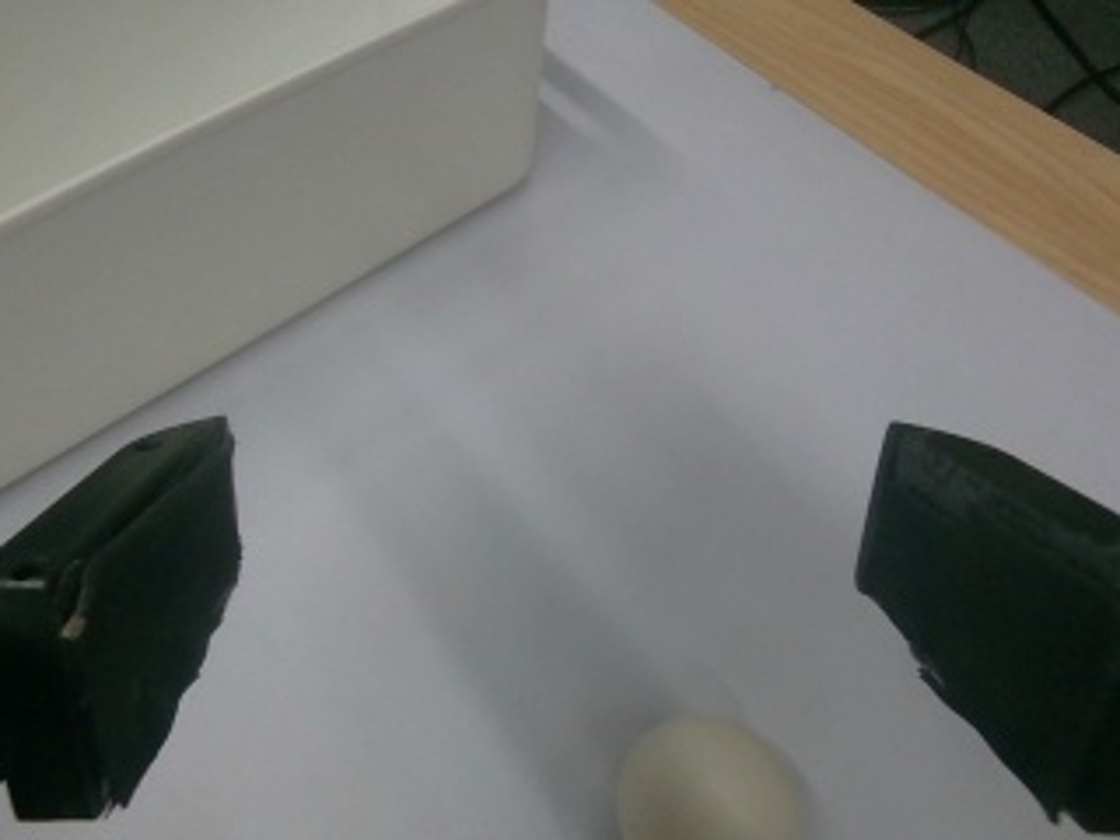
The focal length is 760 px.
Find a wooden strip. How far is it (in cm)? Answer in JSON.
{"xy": [1093, 215], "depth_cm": 30.3}
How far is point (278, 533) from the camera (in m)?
0.236
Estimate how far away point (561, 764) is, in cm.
20.1
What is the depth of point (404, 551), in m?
0.232
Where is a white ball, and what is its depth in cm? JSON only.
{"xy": [705, 789], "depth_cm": 16.2}
